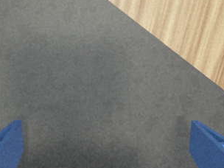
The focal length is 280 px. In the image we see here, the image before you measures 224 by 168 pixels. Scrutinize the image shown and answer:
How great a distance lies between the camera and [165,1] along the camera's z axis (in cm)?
15.5

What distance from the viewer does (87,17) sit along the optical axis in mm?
153

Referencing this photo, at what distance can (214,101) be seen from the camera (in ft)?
0.572

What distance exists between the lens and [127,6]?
154 millimetres

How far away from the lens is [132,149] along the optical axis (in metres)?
0.181

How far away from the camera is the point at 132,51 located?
161 millimetres

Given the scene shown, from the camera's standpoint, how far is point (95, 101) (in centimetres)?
16.9

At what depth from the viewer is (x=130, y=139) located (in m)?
0.178
